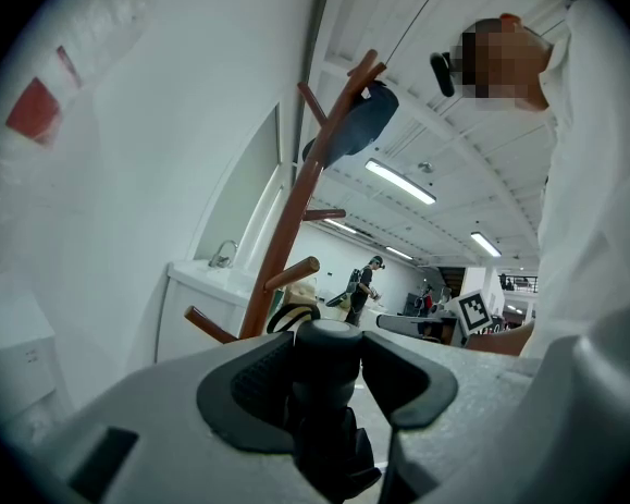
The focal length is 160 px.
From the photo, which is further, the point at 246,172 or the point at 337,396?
the point at 246,172

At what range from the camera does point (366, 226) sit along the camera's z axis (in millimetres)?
4623

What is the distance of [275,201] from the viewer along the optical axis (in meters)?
3.62

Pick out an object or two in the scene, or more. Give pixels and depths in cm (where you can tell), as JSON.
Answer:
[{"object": "red-brown wooden coat stand", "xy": [297, 222], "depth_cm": 23.6}, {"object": "folded black umbrella", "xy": [328, 423]}, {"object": "dark cap", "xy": [361, 118], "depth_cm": 21.1}]

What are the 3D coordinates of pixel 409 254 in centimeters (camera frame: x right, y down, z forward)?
(291.4, 6.7, 459.2)

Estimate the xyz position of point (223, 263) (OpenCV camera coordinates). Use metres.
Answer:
(-0.807, 0.105, 1.363)

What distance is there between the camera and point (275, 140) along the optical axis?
1.99 m

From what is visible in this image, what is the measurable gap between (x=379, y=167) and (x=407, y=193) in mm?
1174

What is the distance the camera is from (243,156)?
4.387 feet

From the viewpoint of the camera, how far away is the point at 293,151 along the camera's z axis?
2429 millimetres

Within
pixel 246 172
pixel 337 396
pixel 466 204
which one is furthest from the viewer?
pixel 466 204

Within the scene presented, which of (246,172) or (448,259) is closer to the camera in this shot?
(246,172)

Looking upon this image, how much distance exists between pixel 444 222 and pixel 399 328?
388.6 centimetres

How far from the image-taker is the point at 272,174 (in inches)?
104.97

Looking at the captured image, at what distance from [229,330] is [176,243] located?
55.9 centimetres

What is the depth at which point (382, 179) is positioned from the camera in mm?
2629

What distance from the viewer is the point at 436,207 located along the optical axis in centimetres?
262.4

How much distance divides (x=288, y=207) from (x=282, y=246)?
0.06 m
